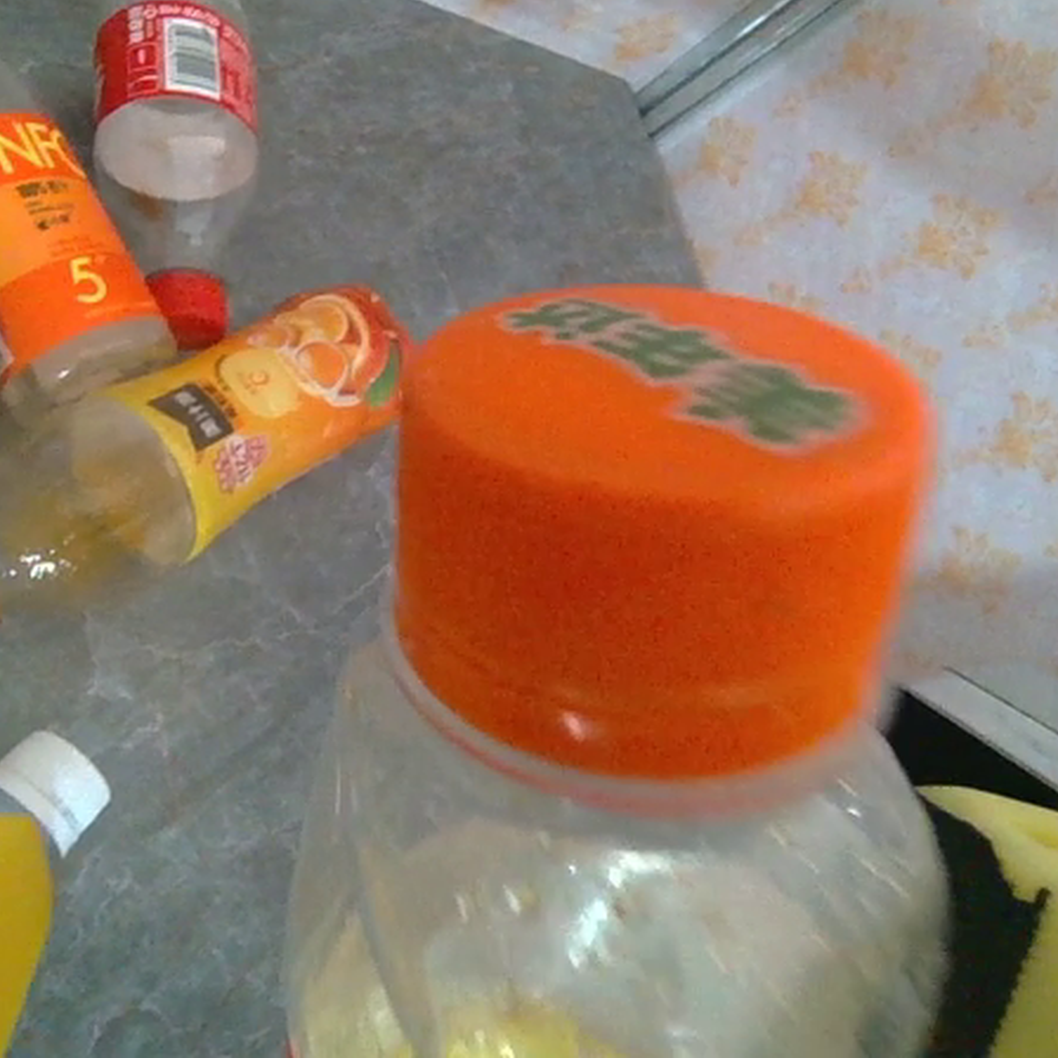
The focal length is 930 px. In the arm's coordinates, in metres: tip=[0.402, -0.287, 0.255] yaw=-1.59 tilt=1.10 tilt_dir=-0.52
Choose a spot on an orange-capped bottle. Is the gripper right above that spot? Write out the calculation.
Orange-capped bottle: pixel (655, 518)
Where the gripper would land: (465, 837)
Error right in the image ~ -0.008 m (measured in the arm's xy plane; from this camera angle, the point appears right of the landing spot)
Error up in the image ~ 0.022 m
Image right, in the arm's axes = (cos(yaw), sin(yaw)) = (cos(-1.59), sin(-1.59)) = (-0.019, -1.000)
Image up, in the arm's axes = (-sin(yaw), cos(yaw)) = (1.000, -0.019)
Move = error right * image right + error up * image up = -0.008 * (-0.019, -1.000) + 0.022 * (1.000, -0.019) = (0.022, 0.008) m
Goal = tip + move = (0.402, -0.287) + (0.022, 0.008) = (0.424, -0.279) m
Distance to move = sqrt(0.022**2 + 0.008**2) = 0.023 m
Lined up (within 0.02 m)? 0.023 >= 0.02, so no
